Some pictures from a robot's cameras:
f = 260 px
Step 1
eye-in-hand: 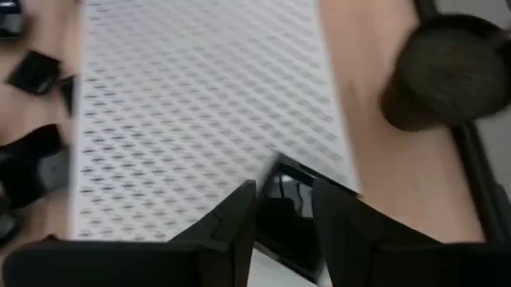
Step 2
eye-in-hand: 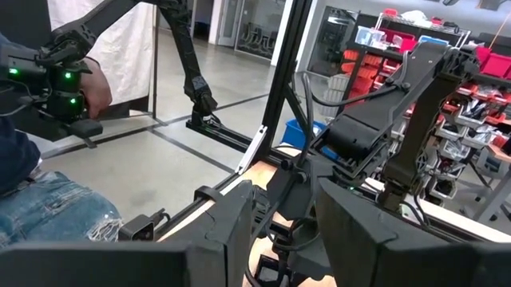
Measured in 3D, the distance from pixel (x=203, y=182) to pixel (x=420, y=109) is 1763 millimetres.
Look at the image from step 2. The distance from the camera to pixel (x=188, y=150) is 2446 millimetres.
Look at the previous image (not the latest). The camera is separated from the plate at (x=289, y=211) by 160 millimetres.
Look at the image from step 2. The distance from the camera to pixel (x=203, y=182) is 2054 millimetres.
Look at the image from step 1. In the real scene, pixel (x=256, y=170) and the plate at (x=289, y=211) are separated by 43 millimetres, point to point.
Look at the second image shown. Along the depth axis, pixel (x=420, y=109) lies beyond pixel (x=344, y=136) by 174 millimetres.
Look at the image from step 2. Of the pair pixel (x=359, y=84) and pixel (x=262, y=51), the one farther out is pixel (x=262, y=51).
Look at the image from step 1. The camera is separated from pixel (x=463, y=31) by 269 millimetres.
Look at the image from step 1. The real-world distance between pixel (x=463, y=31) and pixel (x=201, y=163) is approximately 299 millimetres.
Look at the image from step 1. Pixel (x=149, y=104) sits 211 millimetres from the camera.
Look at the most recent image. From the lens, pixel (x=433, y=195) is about 2005 millimetres away.
